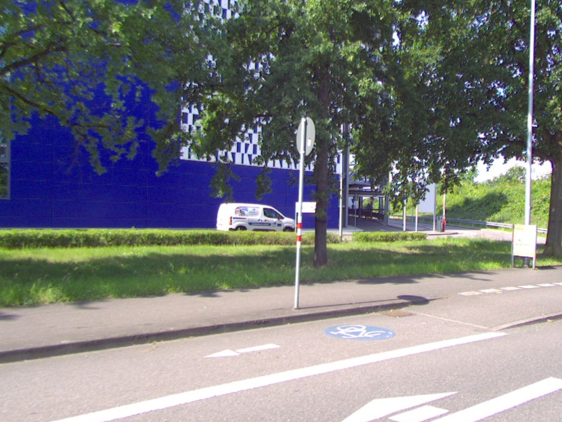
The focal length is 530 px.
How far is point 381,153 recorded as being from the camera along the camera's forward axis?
20028mm

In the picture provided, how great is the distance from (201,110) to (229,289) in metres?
12.1

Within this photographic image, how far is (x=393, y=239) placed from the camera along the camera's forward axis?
2899 centimetres

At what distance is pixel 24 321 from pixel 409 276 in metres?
8.19

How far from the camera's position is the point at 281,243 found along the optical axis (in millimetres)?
24244

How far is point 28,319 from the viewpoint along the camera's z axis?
7169mm

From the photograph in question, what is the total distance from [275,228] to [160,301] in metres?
19.1

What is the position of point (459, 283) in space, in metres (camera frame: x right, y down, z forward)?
(3.93, 1.54, 11.47)

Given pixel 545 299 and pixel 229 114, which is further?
pixel 229 114

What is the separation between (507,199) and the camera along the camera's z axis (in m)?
72.1

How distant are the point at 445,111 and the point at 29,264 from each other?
13.9 metres

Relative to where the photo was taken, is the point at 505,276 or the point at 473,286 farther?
the point at 505,276

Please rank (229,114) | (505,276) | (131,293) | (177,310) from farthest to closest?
(229,114), (505,276), (131,293), (177,310)

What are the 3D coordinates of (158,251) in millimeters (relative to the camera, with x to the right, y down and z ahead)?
(-4195, 1353, 18614)

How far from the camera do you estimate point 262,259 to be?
18.2 m

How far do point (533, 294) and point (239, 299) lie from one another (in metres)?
5.76

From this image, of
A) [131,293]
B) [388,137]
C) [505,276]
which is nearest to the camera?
[131,293]

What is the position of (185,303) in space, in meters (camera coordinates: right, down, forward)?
(-1.52, 1.43, 8.59)

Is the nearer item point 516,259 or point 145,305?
point 145,305

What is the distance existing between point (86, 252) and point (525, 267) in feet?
45.0

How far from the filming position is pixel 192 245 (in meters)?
21.1

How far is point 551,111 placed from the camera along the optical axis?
63.8 feet

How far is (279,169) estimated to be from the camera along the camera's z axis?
137 ft
